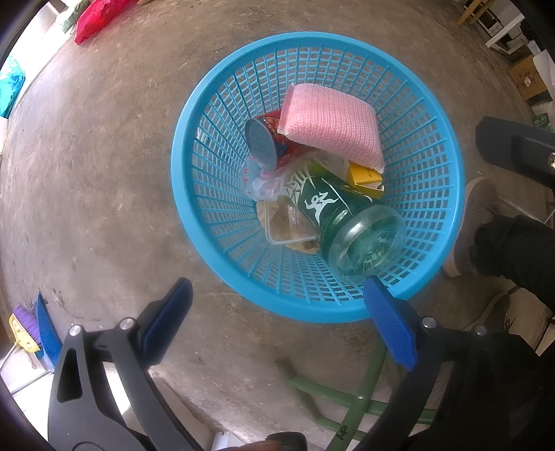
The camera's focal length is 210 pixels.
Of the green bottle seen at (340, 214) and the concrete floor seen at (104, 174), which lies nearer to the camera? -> the green bottle
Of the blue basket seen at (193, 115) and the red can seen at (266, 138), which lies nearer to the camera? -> the blue basket
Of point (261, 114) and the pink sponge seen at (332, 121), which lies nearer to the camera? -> the pink sponge seen at (332, 121)
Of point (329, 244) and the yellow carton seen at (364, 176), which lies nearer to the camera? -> point (329, 244)
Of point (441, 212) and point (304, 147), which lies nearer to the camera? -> point (441, 212)
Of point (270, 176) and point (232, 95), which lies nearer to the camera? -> point (232, 95)
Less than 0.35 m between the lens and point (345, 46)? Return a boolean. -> true
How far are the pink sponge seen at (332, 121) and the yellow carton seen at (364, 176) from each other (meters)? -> 0.06 m
